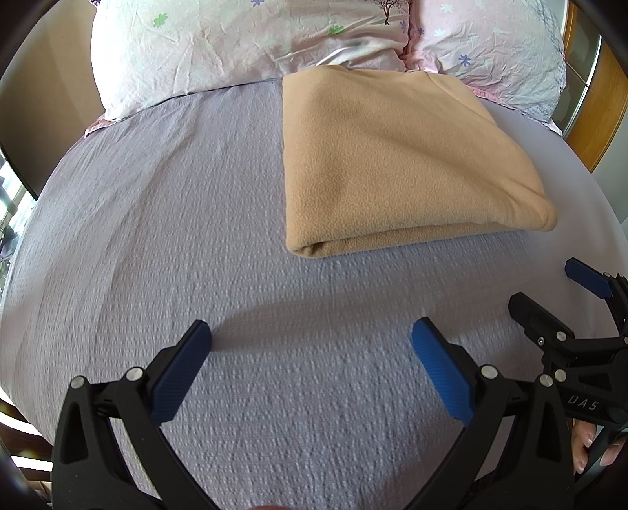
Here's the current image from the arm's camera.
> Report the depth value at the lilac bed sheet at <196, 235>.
14.1 centimetres from the camera.
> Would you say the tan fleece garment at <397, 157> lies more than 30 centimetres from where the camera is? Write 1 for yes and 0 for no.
0
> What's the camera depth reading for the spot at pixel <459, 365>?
It's about 6.7 centimetres away.
